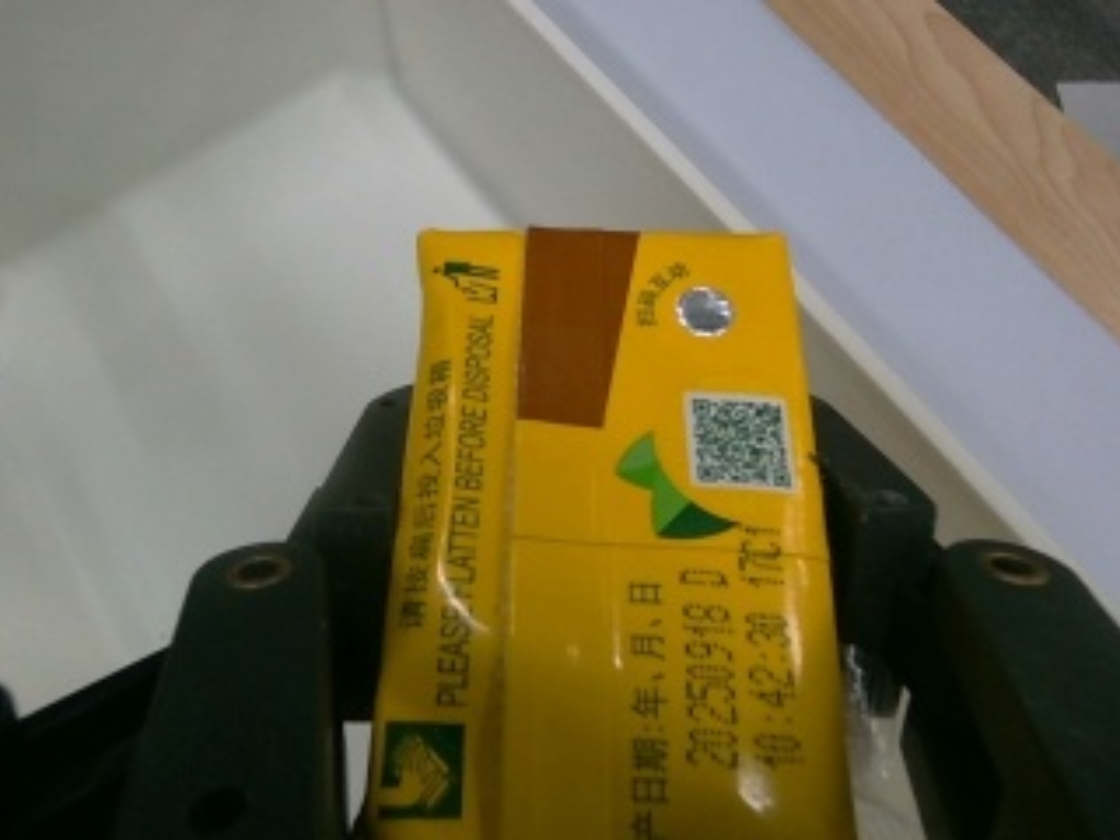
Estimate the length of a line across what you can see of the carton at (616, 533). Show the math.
Real size ~ 4.3 cm
Edge pixels: (397, 533), (824, 533)
Size in pixels = 824 - 397 = 427 px
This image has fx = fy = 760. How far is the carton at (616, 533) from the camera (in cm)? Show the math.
Distance from the camera = focal length * real size / size in pixels = 760 * 4.3 / 427 = 7.7 cm
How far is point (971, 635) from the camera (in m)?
0.065
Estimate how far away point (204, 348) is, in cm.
25.3
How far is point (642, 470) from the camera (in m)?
0.077
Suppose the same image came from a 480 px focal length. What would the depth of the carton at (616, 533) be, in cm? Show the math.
Distance from the camera = focal length * real size / size in pixels = 480 * 4.3 / 427 = 4.8 cm
